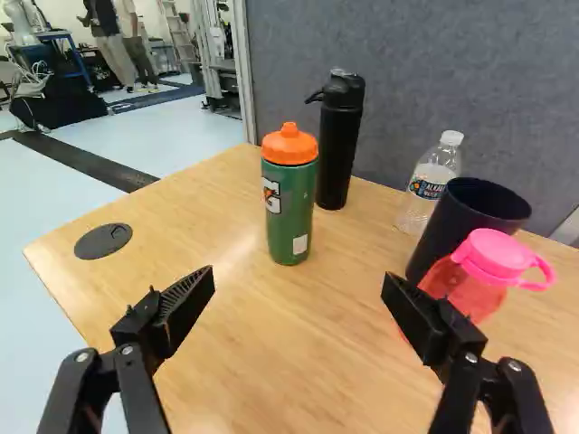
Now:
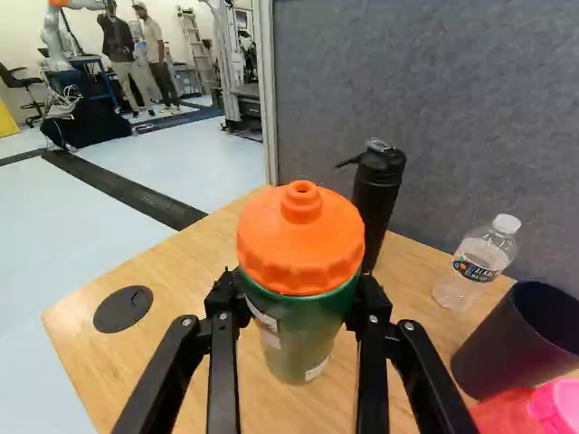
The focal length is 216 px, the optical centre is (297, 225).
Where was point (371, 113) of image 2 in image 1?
[340, 57]
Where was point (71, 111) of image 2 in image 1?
[42, 89]
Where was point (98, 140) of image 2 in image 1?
[72, 120]
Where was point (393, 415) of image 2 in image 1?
[353, 308]
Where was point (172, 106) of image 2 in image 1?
[149, 84]
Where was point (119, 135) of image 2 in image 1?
[94, 114]
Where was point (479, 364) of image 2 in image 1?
[425, 258]
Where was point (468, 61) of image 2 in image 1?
out of view
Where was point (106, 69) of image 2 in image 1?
[77, 45]
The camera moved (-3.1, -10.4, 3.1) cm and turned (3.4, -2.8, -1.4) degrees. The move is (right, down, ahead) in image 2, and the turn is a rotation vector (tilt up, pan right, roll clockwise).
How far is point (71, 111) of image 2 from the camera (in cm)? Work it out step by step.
Same point in image 1: (42, 89)
Lens distortion: too large to triangulate
Depth ≈ 266.5 cm
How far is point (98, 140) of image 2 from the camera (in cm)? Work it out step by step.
Same point in image 1: (72, 120)
Lens distortion: too large to triangulate
Depth ≈ 304.1 cm
